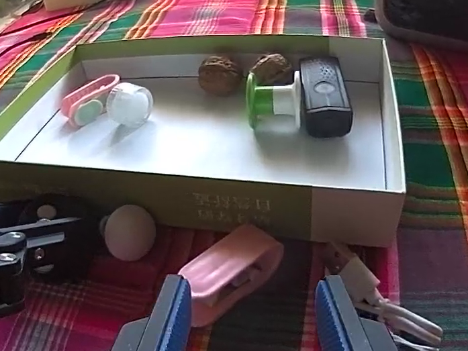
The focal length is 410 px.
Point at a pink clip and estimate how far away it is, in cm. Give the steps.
Pixel: (246, 258)
Edges: (209, 247), (245, 295)
Size in the image = √((245 − 209)² + (295 − 247)²) = 60 px
Real size ≈ 2.4 cm
Depth = focal length × real size / size in the image = 410 × 2.4 / 60 = 16.4 cm
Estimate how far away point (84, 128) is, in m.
0.266
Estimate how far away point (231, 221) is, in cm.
18.2
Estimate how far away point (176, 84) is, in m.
0.293
